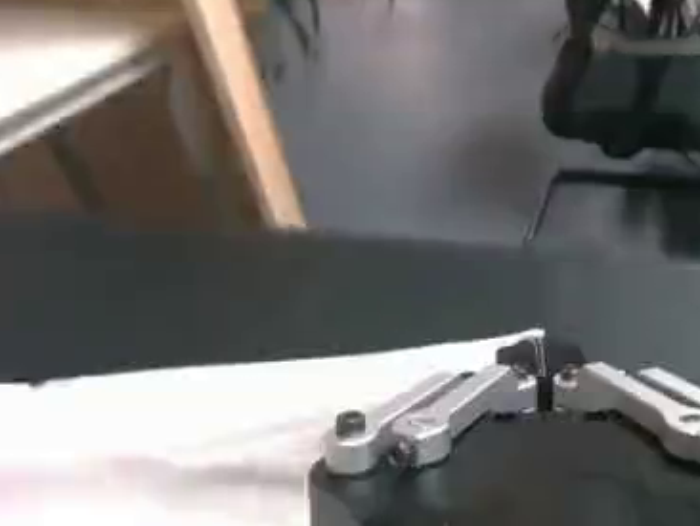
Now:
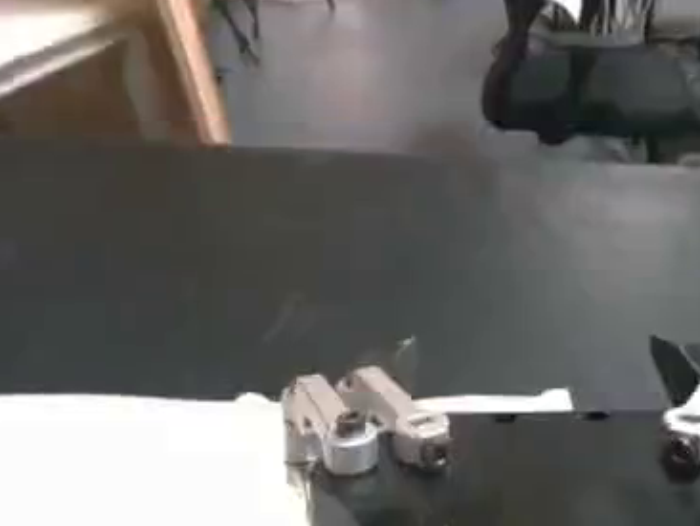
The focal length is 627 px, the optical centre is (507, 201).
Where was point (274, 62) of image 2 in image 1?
[332, 55]
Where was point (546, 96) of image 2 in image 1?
[612, 103]
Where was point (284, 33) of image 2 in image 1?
[343, 25]
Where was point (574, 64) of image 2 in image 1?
[643, 74]
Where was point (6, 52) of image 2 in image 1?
[38, 89]
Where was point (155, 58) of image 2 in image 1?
[199, 80]
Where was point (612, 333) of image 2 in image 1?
out of view
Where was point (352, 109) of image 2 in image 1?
[411, 106]
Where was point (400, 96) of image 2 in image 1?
[459, 91]
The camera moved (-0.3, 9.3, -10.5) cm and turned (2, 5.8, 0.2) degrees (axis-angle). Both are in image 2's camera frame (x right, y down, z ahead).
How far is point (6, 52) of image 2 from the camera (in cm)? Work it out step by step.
In image 1: (38, 89)
Lens distortion: too large to triangulate
Depth by eye ≈ 87.3 cm
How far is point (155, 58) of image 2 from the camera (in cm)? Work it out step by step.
In image 1: (199, 80)
Lens distortion: small
Without the rotation = (199, 80) rotated by (-2, -5.8, -0.2) degrees = (118, 98)
Parallax in y = 98 - 58 = 40 px
Pixels from centre = 98 - 201 = -103 px
Depth = (focal length * move down - pixels from centre * move ahead) / parallax = (627 * 9.3 - (-103) * (-10.5)) / 40 = (5831.1 - 1081.5) / 40 = 4749.6 / 40 = 118.7 cm
